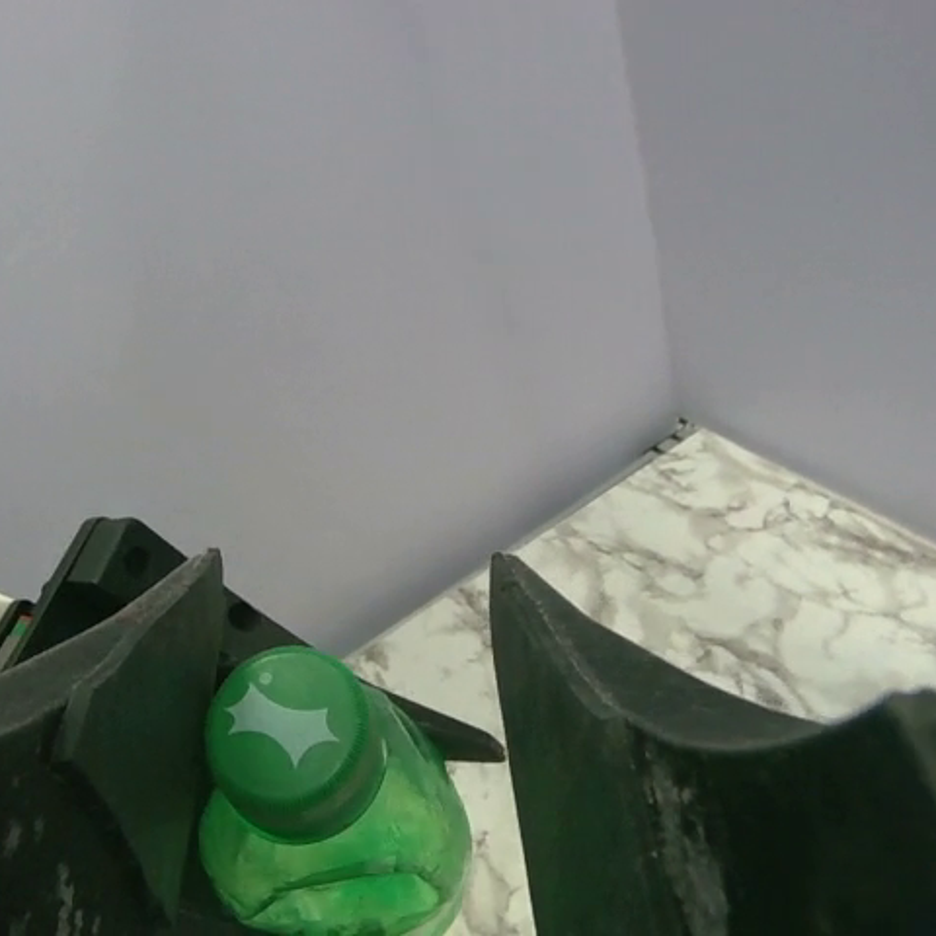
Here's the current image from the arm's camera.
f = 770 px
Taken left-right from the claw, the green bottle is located 0.4 cm left.
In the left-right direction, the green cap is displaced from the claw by 1.0 cm left.
